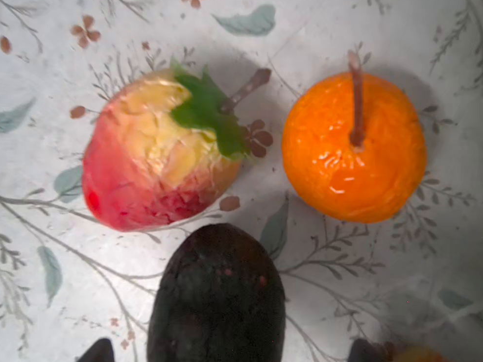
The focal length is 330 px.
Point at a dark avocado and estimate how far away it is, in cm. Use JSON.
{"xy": [217, 319], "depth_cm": 10.0}
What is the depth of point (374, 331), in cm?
14.1
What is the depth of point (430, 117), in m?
0.14
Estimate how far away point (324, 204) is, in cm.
11.4
